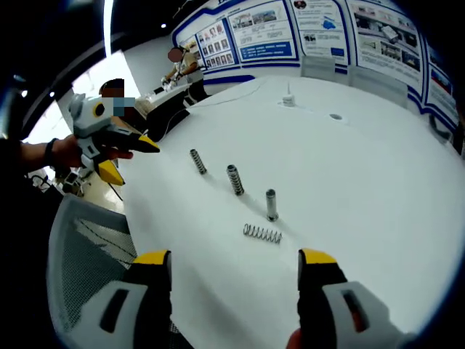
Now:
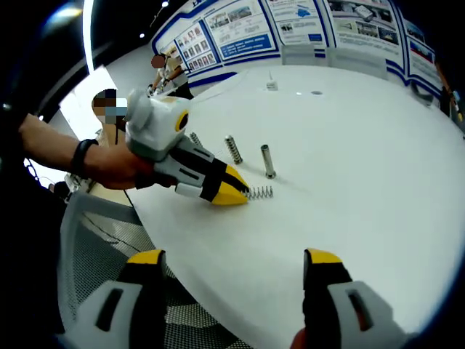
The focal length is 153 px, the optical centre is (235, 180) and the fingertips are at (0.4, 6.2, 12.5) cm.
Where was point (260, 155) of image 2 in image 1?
[264, 195]
